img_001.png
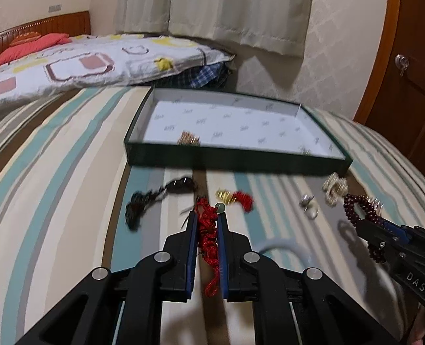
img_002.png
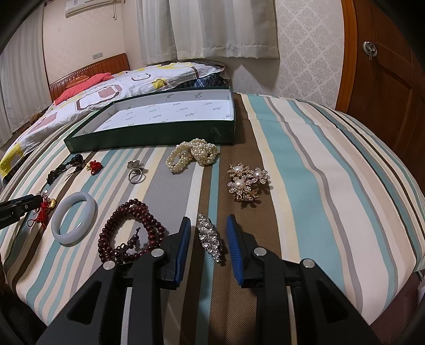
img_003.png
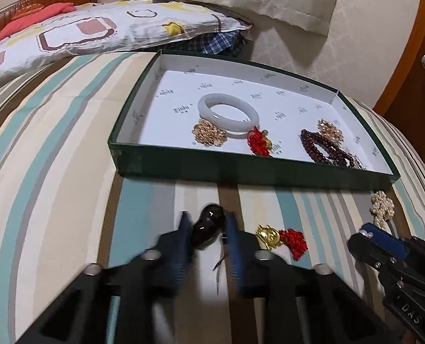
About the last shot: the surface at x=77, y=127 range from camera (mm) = 164
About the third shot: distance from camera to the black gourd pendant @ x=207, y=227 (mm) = 118
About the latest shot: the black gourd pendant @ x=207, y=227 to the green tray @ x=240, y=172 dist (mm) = 49
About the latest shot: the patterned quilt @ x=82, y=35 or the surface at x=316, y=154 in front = surface at x=316, y=154
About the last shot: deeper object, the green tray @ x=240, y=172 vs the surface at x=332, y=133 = surface at x=332, y=133
